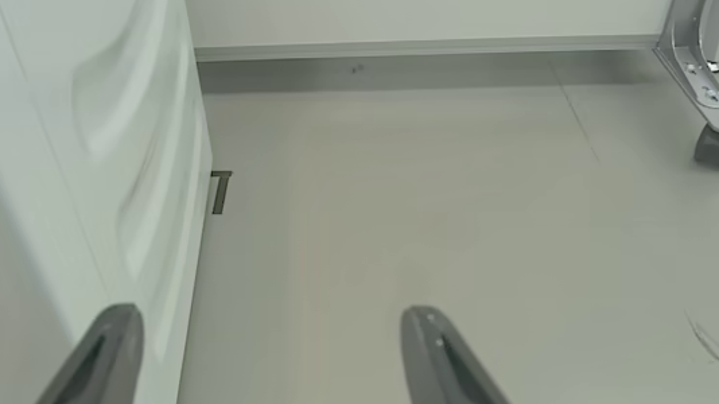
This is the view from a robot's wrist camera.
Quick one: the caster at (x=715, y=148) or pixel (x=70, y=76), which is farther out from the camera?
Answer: The caster at (x=715, y=148) is more distant.
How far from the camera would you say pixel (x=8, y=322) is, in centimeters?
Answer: It's roughly 28.6cm from the lens.
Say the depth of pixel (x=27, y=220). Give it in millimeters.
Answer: Looks like 256mm.
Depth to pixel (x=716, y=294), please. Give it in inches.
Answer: It's 25.0in away.
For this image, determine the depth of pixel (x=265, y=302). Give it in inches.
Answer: 23.9in, roughly.
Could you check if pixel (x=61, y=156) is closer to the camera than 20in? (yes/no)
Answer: Yes
